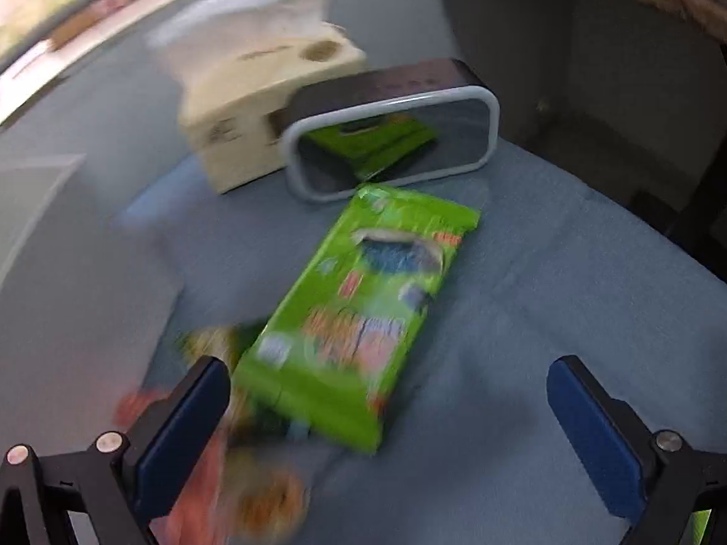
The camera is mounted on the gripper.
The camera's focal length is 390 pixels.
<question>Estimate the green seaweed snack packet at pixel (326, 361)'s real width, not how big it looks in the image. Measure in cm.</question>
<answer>6.9 cm.</answer>
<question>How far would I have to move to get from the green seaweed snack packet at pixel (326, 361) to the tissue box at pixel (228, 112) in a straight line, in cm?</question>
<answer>17.3 cm.</answer>
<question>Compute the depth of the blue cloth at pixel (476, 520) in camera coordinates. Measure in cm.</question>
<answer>14.5 cm.</answer>
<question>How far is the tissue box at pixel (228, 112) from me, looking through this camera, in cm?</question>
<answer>23.1 cm.</answer>
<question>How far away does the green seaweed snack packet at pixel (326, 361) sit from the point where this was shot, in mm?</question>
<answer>179 mm.</answer>
